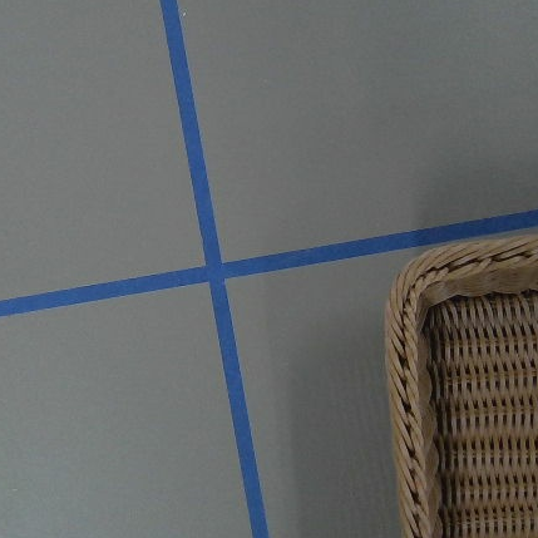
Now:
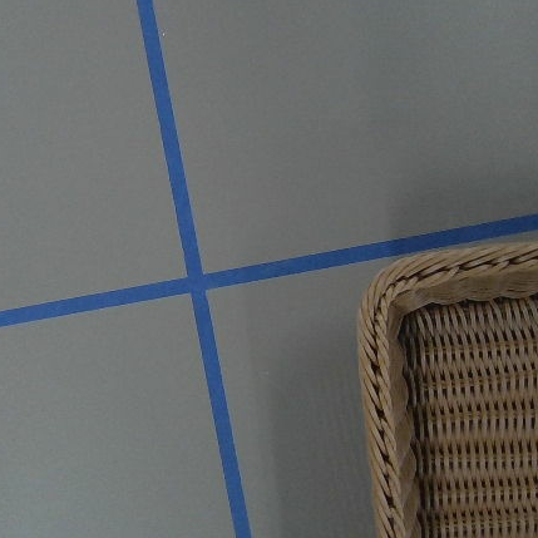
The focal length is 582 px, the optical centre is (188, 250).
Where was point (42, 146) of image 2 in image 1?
[57, 129]
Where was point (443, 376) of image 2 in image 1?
[468, 370]
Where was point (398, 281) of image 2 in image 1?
[428, 272]
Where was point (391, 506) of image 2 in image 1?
[416, 502]
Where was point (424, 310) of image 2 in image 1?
[450, 302]
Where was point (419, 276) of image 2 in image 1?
[449, 267]
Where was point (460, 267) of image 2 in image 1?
[493, 259]
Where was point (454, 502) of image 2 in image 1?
[477, 498]
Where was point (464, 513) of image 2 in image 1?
[486, 510]
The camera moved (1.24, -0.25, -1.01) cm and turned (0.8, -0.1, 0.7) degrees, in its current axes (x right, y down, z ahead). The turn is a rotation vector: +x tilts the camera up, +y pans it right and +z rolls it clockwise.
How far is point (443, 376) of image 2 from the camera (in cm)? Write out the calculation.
Match in image 1: (468, 370)
Lens distortion: small
Without the rotation = (468, 370) rotated by (-0.8, 0.1, -0.7) degrees = (472, 375)
Parallax in x = 472 - 443 = 29 px
Pixels from centre = 472 - 188 = 284 px
Depth = (focal length * move right - pixels from centre * move ahead) / parallax = (582 * 1.24 - 284 * (-1.01)) / 29 = (721.68 - (-286.84)) / 29 = 1008.52 / 29 = 34.8 cm
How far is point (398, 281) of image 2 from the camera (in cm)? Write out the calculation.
Match in image 1: (428, 272)
Lens distortion: small
Without the rotation = (428, 272) rotated by (-0.8, 0.1, -0.7) degrees = (430, 277)
Parallax in x = 430 - 398 = 32 px
Pixels from centre = 430 - 188 = 242 px
Depth = (focal length * move right - pixels from centre * move ahead) / parallax = (582 * 1.24 - 242 * (-1.01)) / 32 = (721.68 - (-244.42)) / 32 = 966.1 / 32 = 30.2 cm
